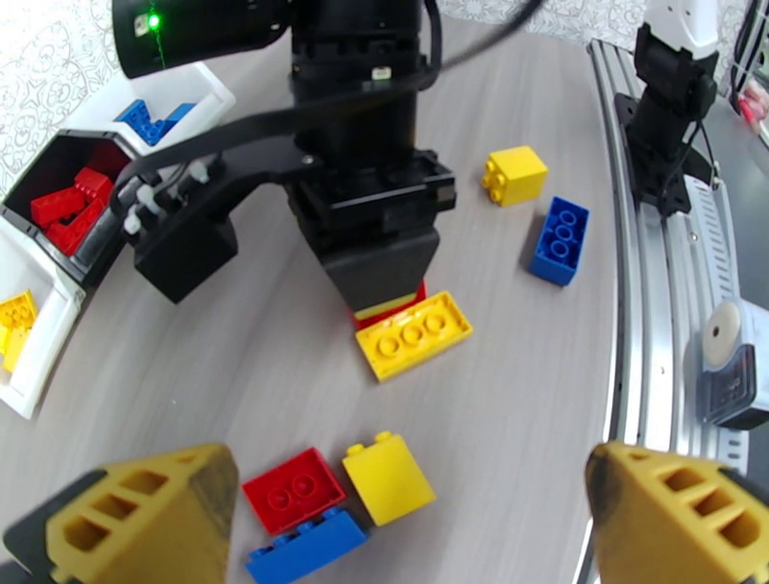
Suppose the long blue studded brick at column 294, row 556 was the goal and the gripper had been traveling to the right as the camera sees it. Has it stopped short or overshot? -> Overshot.
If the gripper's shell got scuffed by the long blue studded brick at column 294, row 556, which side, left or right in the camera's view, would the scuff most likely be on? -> Left.
